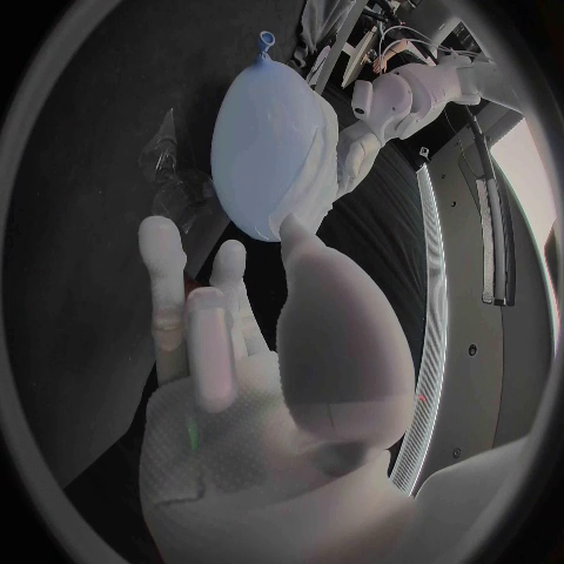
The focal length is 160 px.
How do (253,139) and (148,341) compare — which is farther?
(148,341)

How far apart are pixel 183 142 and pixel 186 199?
7.0cm

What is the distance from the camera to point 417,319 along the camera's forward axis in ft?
3.70

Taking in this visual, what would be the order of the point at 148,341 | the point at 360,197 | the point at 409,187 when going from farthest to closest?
the point at 409,187 > the point at 360,197 > the point at 148,341

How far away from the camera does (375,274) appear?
3.282 ft

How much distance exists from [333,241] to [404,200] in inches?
52.86

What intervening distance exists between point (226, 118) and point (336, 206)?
39.17 inches

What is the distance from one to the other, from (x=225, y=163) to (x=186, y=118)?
0.201ft

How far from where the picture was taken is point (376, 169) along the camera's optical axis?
1.29 m

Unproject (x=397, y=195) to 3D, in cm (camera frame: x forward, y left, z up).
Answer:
(135.0, -130.5, 74.7)

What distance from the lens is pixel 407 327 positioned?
1056mm

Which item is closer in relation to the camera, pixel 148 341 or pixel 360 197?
pixel 148 341

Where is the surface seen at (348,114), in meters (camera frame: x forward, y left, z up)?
(1.382, -0.834, 1.583)

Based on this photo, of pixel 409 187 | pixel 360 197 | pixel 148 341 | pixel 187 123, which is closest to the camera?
pixel 187 123

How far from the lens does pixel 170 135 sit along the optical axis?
4.42 inches

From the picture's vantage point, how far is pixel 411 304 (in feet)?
3.66

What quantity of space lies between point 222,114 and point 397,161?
2.56 meters

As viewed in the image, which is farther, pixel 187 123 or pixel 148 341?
pixel 148 341

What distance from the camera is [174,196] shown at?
0.17 meters

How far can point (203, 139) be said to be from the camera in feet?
0.51

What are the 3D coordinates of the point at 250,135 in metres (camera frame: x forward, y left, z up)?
(0.125, 0.026, 0.110)

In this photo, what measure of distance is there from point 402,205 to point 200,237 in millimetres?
1939

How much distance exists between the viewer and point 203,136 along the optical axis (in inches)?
6.05
